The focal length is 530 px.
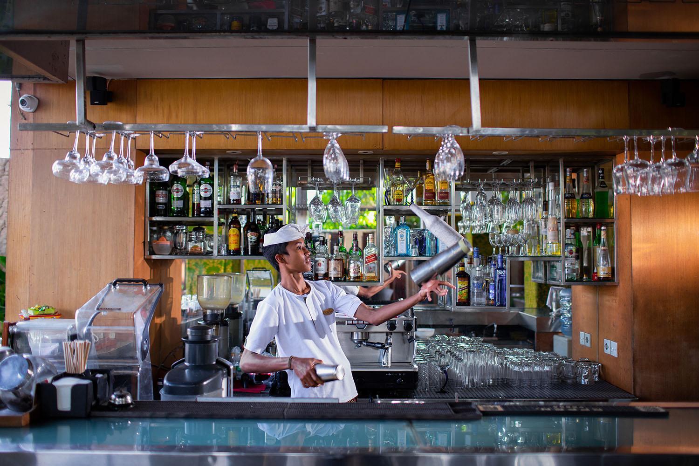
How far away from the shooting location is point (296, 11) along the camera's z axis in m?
2.28

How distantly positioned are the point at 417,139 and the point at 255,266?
6476 mm

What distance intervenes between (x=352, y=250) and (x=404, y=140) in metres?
0.93

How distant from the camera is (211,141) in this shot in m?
3.51

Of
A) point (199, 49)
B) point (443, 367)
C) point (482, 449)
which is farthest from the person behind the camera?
point (443, 367)

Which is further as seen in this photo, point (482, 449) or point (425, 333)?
point (425, 333)

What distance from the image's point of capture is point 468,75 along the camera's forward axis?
11.5 ft

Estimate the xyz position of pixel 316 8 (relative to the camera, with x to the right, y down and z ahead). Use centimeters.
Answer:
(-14, -96, 225)

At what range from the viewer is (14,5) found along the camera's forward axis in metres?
2.10

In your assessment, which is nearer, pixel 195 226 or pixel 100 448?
pixel 100 448

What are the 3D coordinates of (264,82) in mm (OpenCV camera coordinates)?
(-574, -1018, 3547)

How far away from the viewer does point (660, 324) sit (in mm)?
3516

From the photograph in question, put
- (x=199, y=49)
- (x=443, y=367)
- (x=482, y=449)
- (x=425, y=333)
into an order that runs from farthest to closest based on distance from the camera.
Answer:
(x=425, y=333)
(x=443, y=367)
(x=199, y=49)
(x=482, y=449)

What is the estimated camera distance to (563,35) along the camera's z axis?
2.21 meters

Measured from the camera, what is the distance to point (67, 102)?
11.7ft

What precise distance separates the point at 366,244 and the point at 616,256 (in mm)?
1752

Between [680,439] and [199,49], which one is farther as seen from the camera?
[199,49]

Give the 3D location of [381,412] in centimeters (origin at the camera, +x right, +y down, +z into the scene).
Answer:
(12, 66, 194)

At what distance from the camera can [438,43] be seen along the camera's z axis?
9.71ft

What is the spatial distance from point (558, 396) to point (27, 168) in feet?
12.6

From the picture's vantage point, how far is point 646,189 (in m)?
2.33

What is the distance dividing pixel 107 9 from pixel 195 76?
129 centimetres

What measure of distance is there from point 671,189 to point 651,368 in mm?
1701
